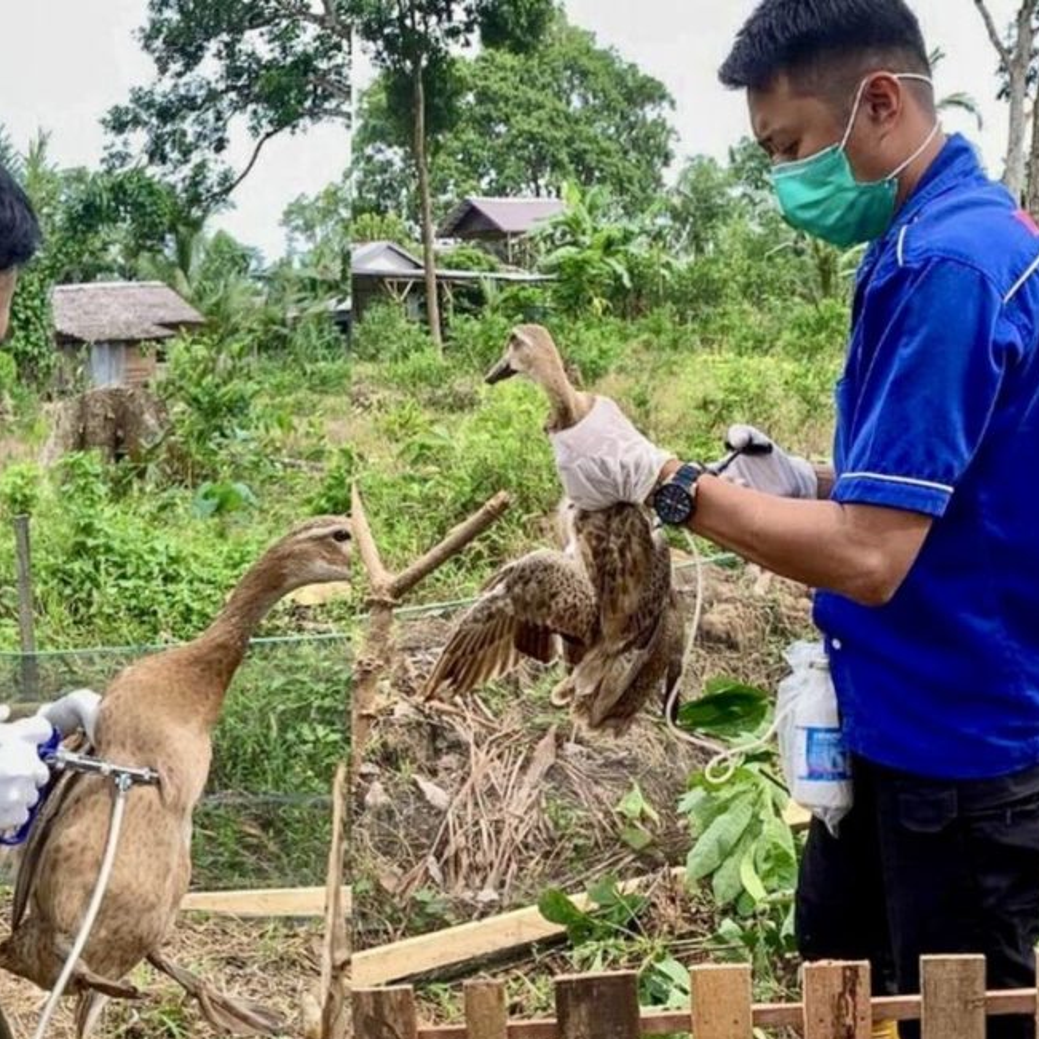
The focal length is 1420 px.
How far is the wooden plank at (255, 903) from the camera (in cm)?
261.7
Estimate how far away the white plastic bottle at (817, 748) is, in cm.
218.6
